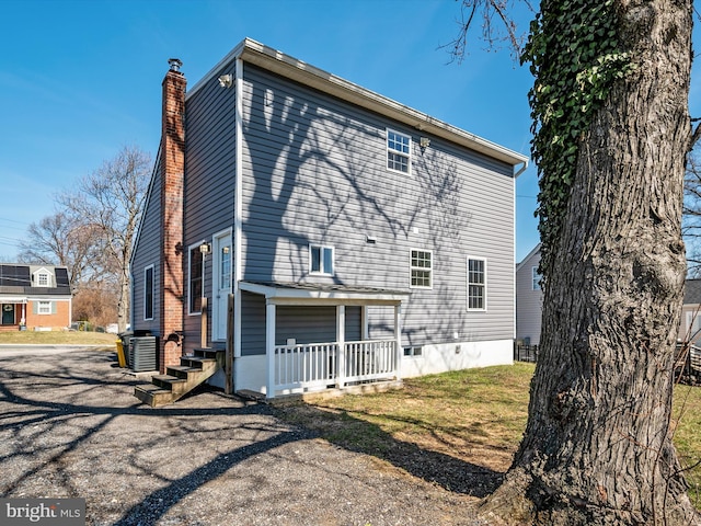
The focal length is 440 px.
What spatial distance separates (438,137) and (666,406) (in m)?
10.1

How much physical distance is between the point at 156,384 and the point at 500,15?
8.00 meters

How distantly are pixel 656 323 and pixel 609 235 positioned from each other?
2.14 ft

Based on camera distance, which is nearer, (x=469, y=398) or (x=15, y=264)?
(x=469, y=398)

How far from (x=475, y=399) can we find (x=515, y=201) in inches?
323

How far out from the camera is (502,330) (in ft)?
44.8

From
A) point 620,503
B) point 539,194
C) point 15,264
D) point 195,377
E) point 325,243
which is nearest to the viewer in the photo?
point 620,503

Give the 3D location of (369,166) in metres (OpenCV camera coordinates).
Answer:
(0.46, -2.33, 10.55)

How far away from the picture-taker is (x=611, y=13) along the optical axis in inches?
124

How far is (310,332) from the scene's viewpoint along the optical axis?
932 cm

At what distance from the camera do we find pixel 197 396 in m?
8.00

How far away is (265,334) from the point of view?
862 centimetres

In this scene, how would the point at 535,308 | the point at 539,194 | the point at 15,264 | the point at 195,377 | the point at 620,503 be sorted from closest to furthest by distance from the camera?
1. the point at 620,503
2. the point at 539,194
3. the point at 195,377
4. the point at 535,308
5. the point at 15,264

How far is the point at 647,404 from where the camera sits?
289 centimetres

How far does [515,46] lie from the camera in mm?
5824

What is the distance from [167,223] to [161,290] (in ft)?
5.27

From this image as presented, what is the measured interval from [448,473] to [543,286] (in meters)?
2.05

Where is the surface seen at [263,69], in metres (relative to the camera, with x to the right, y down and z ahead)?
(-1.74, -3.87, 8.79)

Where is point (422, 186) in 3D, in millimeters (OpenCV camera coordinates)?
(1904, -2021, 11648)

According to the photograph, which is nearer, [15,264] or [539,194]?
[539,194]

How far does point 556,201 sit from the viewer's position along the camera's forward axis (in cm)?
350

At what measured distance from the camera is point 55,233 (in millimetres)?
37750
